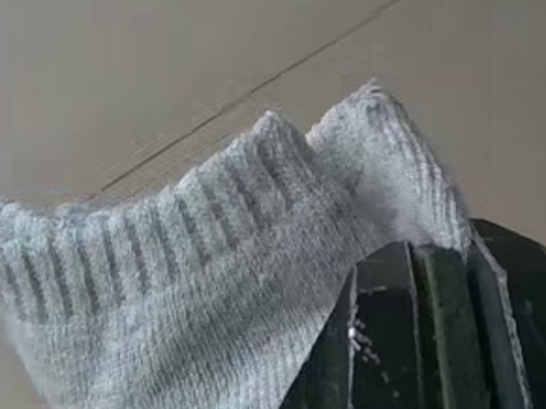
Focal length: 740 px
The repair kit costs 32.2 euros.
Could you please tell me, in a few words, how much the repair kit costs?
32.2 euros
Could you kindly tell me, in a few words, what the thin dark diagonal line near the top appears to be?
A seam in the flat surface
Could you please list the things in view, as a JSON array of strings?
["light grey knitted item with a ribbed edge", "black gripper", "beige surface with a dark seam"]
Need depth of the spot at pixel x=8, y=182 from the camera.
Estimated at 185mm.
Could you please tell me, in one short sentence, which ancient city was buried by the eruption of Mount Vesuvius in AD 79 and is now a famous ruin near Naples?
The city was Pompeii.
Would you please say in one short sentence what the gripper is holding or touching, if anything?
The gripper is holding a light grey knitted item with a ribbed edge.
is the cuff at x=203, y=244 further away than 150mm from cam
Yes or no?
no
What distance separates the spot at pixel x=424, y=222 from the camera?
Estimated at 98mm.
